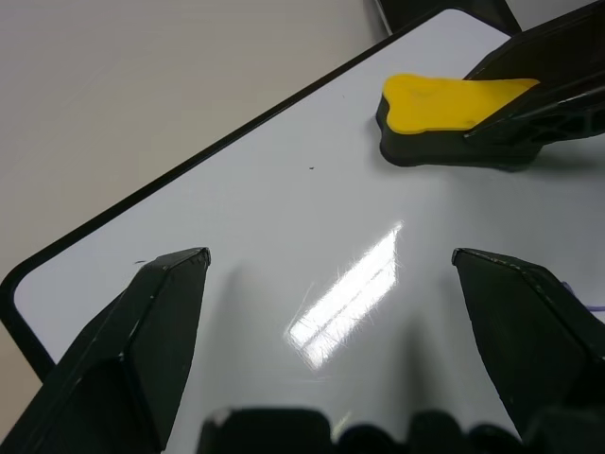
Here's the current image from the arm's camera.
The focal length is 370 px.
Q: What's the front-to-back distance from pixel x=251, y=303 to pixel x=506, y=87, relative to the camera? [cm]
A: 2.4 cm
Q: What's the front-to-back distance from pixel x=321, y=337 to pixel x=402, y=202, relative to the camera? [cm]
A: 3.1 cm
Q: Taking 27 cm as the threshold, is pixel x=257, y=279 beyond it from the camera?
A: no
Q: Taking depth into account, what's the distance between pixel x=77, y=248 and pixel x=402, y=202? [cm]
A: 12.1 cm
Q: Please tell me the depth of pixel x=77, y=248 as seen from the camera. [cm]
A: 12.5 cm
Q: How far does pixel x=126, y=227 lie from the point of view of this shot? [cm]
A: 13.1 cm
